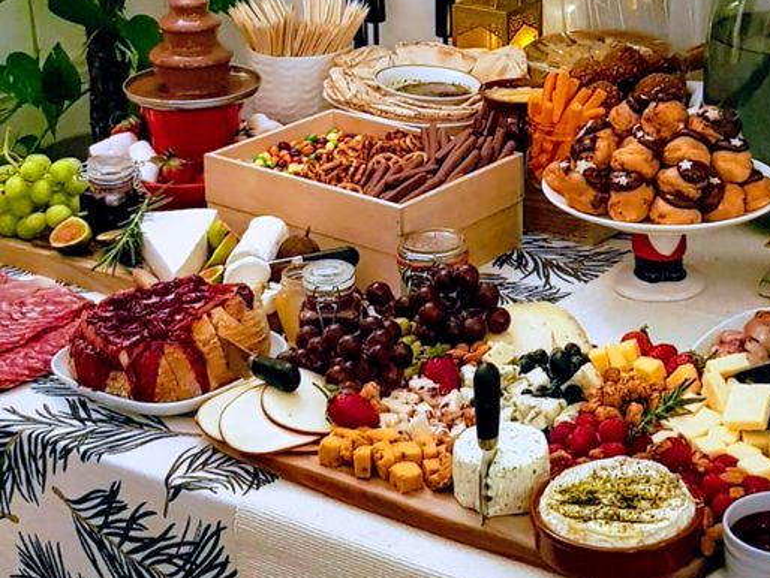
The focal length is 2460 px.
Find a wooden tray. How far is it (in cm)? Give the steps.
Location: (405, 505)
Edge pixels: (219, 445), (546, 568)
Span in the image = sqrt((546 - 219)^2 + (568 - 445)^2) = 349 px
True span ≈ 32.2 cm
Distance from the camera = focal length * true span / span in the image = 2460 * 32.2 / 349 = 227.0 cm
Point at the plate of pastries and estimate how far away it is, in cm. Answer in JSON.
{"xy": [662, 165], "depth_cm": 266.1}
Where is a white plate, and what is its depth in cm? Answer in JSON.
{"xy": [674, 228], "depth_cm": 261.9}
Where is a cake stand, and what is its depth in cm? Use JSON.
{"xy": [664, 249], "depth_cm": 271.7}
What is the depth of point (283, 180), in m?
2.748
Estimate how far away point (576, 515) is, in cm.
217.1
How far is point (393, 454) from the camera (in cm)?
231.3
